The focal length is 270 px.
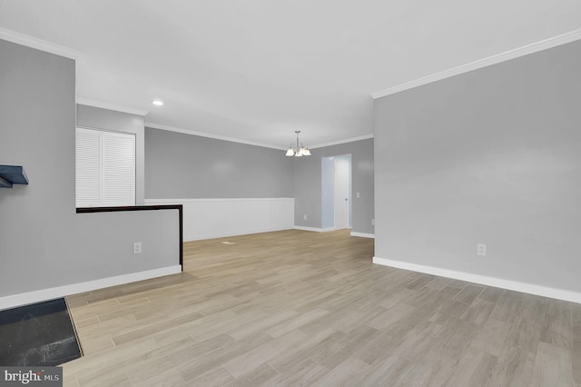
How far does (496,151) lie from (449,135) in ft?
1.68

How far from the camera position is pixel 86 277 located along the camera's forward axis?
9.41 ft

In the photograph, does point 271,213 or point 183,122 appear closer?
point 183,122

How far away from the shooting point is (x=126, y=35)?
2516mm

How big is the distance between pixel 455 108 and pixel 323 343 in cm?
304

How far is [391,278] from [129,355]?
2.72 metres

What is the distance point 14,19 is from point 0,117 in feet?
2.84

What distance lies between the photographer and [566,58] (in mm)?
2564

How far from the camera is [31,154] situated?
2.59 m

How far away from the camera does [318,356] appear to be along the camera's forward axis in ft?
5.43

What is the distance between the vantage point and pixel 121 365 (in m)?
1.57

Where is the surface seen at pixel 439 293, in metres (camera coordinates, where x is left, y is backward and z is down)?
(-1.53, -2.72, 1.02)

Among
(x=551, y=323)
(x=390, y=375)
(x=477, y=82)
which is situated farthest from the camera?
(x=477, y=82)

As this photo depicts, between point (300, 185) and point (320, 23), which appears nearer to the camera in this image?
point (320, 23)

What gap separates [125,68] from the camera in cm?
316

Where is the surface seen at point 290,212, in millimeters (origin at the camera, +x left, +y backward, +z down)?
(14, -8297, 580)

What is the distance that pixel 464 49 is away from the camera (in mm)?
2744

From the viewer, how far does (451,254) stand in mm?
3225

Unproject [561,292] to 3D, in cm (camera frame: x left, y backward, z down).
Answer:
(-260, -255, 95)

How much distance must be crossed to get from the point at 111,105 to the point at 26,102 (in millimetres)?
1901

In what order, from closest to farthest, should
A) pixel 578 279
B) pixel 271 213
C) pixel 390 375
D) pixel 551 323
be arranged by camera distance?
pixel 390 375 → pixel 551 323 → pixel 578 279 → pixel 271 213

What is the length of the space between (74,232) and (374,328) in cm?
309

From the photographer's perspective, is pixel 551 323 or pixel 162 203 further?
pixel 162 203
